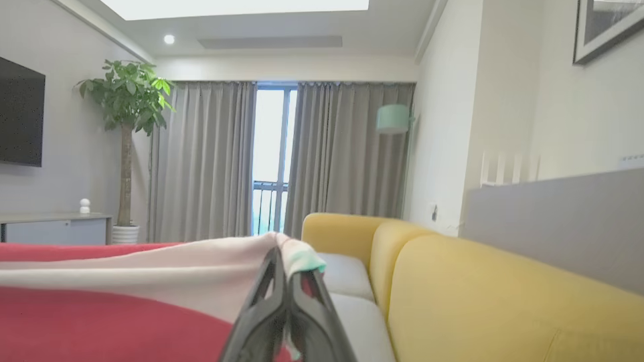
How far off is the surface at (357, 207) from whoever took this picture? About 364 centimeters.
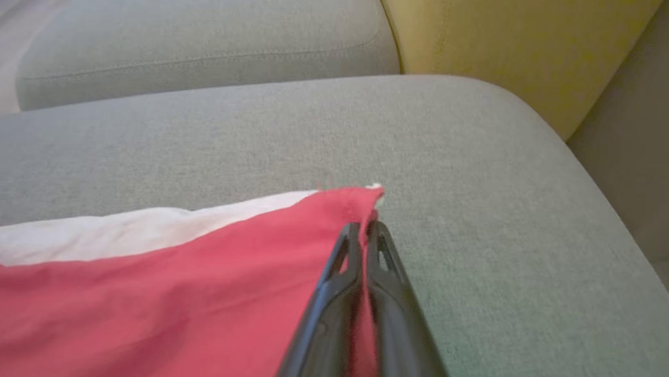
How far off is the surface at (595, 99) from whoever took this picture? About 44 centimeters.
